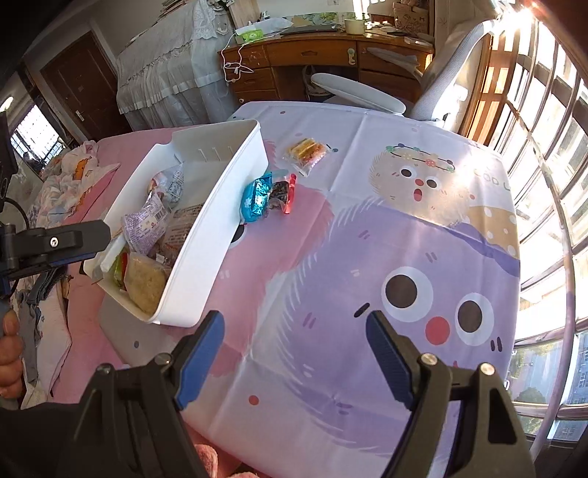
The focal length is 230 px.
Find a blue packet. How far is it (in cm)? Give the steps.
Location: (257, 200)
Opposite edges: (242, 194), (268, 201)
Span in the image = √((268 − 242)² + (201 − 194)²) = 27 px
Physical span ≈ 3.7 cm
Distance from the camera = focal length × physical span / span in the image = 230 × 3.7 / 27 = 31.5 cm
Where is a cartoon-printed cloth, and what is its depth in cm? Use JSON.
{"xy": [366, 258], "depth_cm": 26.8}
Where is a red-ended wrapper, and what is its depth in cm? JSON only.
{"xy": [283, 193], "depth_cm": 31.1}
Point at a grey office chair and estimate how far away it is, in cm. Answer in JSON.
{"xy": [360, 95], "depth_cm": 40.1}
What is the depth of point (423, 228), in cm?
26.9
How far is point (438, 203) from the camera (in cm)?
28.0
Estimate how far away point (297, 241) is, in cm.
29.6
